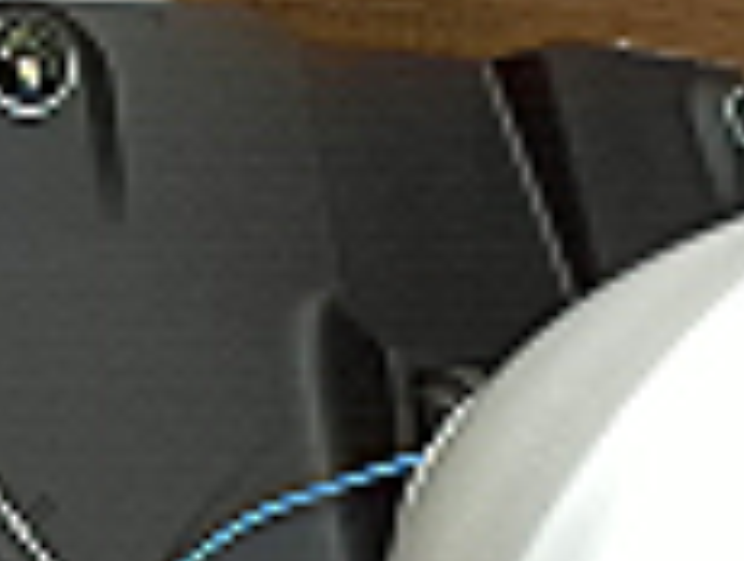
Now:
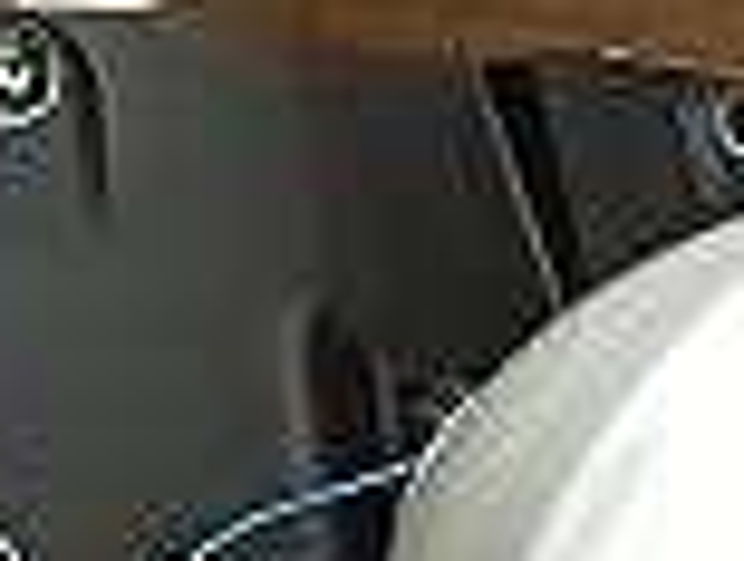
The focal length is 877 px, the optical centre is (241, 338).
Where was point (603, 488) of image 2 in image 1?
moved
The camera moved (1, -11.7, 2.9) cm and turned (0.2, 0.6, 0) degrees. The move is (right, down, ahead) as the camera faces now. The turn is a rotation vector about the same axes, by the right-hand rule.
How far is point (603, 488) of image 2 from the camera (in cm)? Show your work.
In image 1: it moved, so can't triangulate
Depth ≈ 13.5 cm
